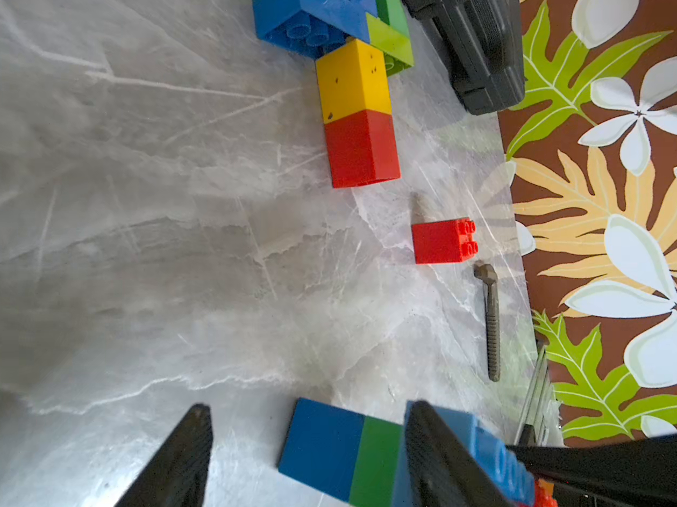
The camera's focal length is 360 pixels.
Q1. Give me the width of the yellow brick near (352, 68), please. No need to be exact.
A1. 0.04 m

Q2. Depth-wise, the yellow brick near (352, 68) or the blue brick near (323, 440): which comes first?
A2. The blue brick

